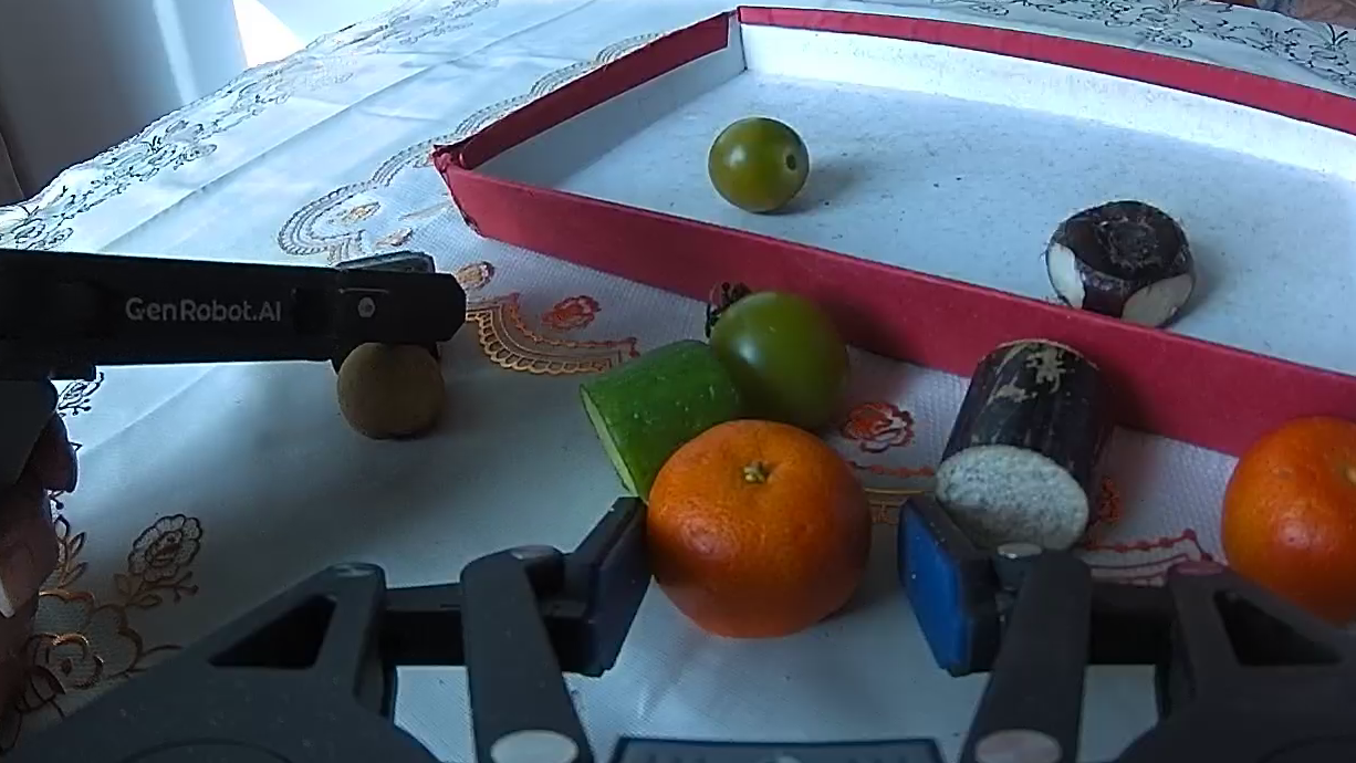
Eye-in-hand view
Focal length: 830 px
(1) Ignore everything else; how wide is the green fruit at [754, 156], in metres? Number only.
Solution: 0.033
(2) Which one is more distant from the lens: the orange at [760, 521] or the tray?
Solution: tray
